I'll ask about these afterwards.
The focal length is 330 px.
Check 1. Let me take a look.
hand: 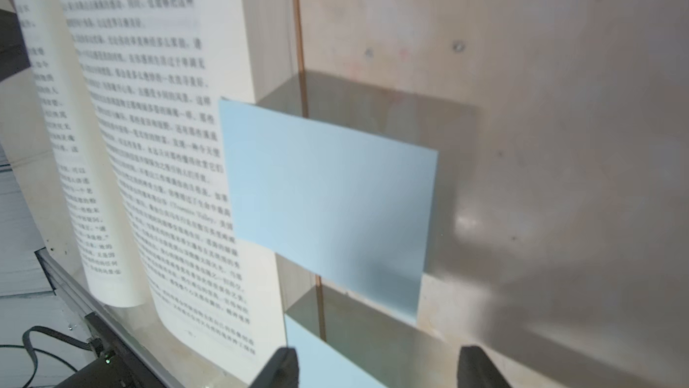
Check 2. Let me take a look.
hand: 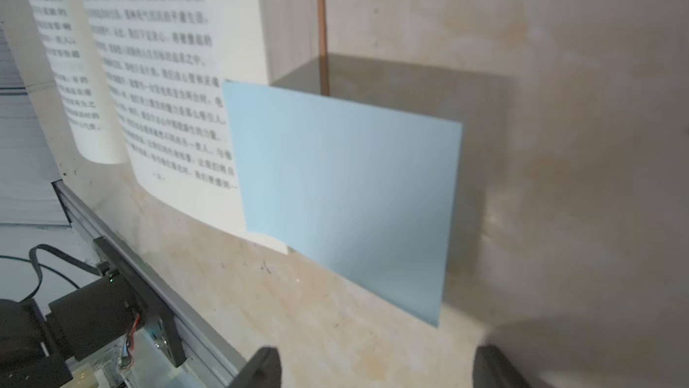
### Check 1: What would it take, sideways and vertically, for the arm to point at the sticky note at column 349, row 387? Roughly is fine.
left by 1 inch, down by 2 inches

